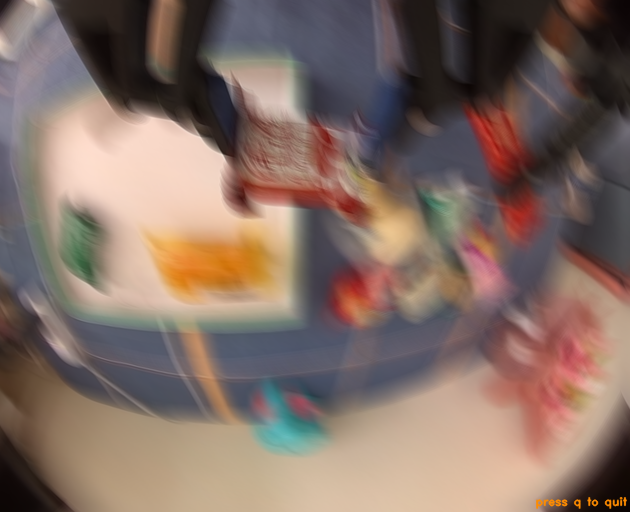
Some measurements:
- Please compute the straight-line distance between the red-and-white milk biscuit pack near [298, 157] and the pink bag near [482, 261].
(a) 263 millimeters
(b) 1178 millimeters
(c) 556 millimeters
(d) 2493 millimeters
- (a) 263 millimeters
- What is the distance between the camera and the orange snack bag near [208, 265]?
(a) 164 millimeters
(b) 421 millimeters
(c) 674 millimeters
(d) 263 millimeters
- (a) 164 millimeters
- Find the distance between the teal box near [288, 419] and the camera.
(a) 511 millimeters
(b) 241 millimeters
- (b) 241 millimeters
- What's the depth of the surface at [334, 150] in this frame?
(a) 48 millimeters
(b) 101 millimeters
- (b) 101 millimeters
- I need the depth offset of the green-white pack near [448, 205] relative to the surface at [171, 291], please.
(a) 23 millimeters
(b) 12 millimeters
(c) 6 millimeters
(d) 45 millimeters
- (d) 45 millimeters
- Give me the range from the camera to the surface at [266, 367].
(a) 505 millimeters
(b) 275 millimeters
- (b) 275 millimeters
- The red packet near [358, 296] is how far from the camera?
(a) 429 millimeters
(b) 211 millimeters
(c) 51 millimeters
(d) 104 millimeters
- (b) 211 millimeters
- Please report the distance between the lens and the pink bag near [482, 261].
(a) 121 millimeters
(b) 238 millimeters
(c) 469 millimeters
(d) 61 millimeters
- (b) 238 millimeters
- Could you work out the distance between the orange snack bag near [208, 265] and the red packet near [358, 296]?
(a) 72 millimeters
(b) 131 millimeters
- (b) 131 millimeters
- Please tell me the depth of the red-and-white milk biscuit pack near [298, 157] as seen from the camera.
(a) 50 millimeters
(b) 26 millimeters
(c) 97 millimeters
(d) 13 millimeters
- (c) 97 millimeters
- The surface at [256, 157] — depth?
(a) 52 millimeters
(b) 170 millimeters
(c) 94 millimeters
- (c) 94 millimeters
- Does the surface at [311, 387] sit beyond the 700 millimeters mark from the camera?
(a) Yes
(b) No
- (b) No
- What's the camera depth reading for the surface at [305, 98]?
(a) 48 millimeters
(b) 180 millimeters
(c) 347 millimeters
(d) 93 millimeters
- (b) 180 millimeters
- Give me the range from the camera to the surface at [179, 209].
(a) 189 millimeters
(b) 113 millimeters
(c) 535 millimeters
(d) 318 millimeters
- (a) 189 millimeters
